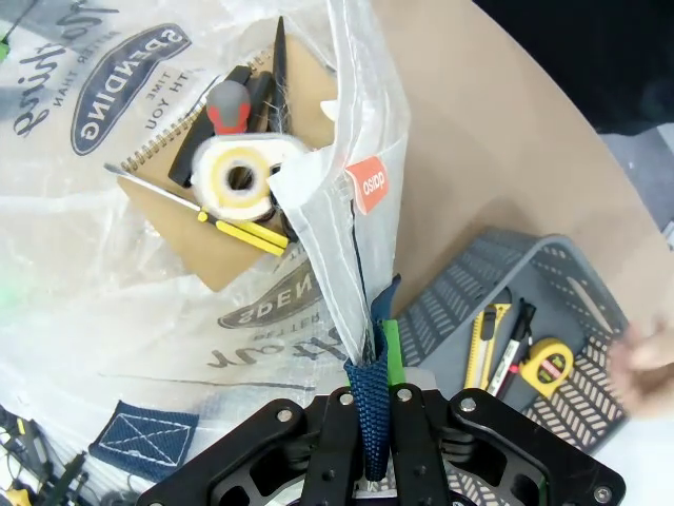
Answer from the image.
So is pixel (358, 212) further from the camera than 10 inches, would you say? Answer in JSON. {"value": false}
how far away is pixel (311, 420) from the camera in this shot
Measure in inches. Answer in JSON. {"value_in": 3.9}
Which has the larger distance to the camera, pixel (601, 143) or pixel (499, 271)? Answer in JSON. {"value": "pixel (601, 143)"}
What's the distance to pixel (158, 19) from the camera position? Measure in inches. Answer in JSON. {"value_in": 12.4}
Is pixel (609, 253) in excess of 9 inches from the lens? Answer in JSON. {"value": true}
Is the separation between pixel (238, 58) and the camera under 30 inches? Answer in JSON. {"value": true}
